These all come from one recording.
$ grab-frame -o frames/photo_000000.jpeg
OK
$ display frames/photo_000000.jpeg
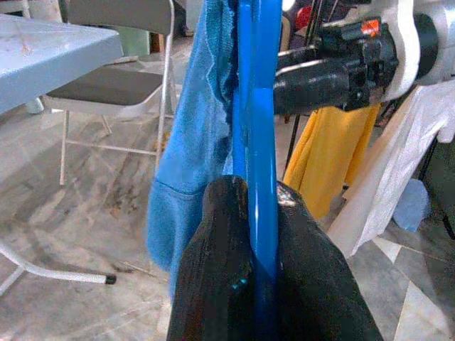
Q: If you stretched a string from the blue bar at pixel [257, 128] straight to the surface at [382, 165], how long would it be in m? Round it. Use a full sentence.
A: The vector from the blue bar at pixel [257, 128] to the surface at [382, 165] has a length of 0.77 meters.
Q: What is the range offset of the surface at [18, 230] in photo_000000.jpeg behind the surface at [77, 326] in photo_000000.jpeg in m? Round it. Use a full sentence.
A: Along the optical axis, the surface at [18, 230] in photo_000000.jpeg is offset behind the surface at [77, 326] in photo_000000.jpeg by 0.22 meters.
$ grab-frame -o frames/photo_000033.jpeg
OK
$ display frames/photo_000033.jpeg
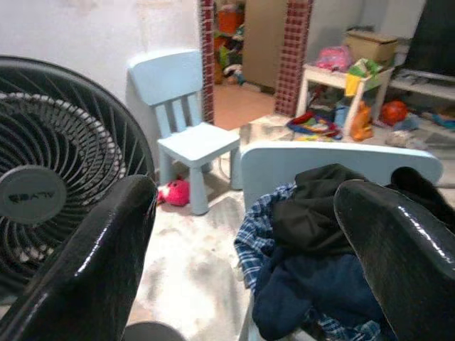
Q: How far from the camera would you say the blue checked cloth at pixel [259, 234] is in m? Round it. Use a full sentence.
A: Looking through the camera, the blue checked cloth at pixel [259, 234] is about 0.42 meters away.
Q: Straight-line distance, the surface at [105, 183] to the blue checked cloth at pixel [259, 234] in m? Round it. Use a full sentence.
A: The surface at [105, 183] and the blue checked cloth at pixel [259, 234] sit about 0.22 meters from each other.
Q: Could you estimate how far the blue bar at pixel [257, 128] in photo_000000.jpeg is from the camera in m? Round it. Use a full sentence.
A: The blue bar at pixel [257, 128] in photo_000000.jpeg sits 0.07 meters from the camera.
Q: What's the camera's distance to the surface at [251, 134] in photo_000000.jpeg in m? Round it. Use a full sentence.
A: From where the picture was taken, the surface at [251, 134] in photo_000000.jpeg is about 0.07 meters away.
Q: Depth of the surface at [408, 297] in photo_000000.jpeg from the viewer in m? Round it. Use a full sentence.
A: The estimated depth of the surface at [408, 297] in photo_000000.jpeg from the camera is 0.95 meters.
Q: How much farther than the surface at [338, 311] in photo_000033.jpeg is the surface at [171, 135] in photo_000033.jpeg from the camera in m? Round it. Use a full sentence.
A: The camera's distance to the surface at [171, 135] in photo_000033.jpeg is greater than its distance to the surface at [338, 311] in photo_000033.jpeg by 1.04 meters.
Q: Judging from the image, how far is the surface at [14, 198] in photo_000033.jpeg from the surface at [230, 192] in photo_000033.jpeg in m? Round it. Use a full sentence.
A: A straight line from the surface at [14, 198] in photo_000033.jpeg to the surface at [230, 192] in photo_000033.jpeg would be 1.20 meters long.
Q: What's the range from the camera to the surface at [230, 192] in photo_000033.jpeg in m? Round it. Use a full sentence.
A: From where the picture was taken, the surface at [230, 192] in photo_000033.jpeg is about 1.46 meters away.
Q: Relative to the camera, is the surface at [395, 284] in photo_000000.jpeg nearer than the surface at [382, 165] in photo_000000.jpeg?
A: No.
